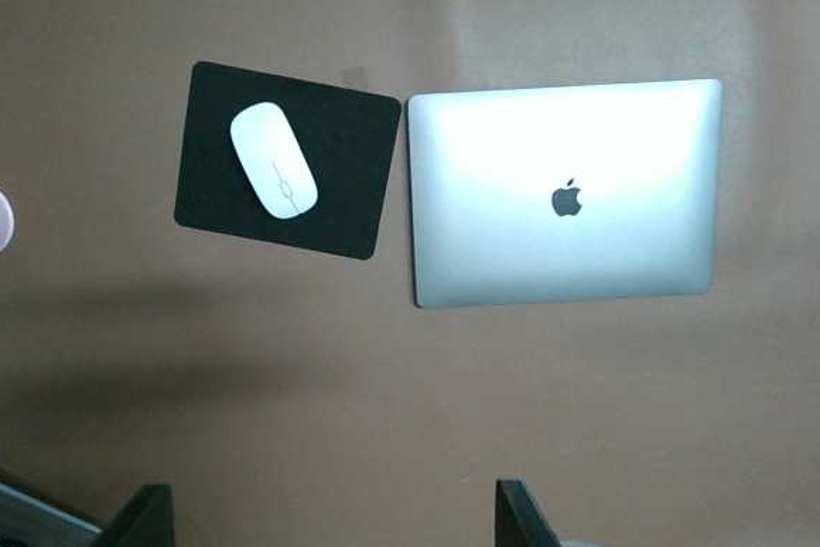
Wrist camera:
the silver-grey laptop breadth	207 mm
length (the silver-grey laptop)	299 mm
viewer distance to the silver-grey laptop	539 mm
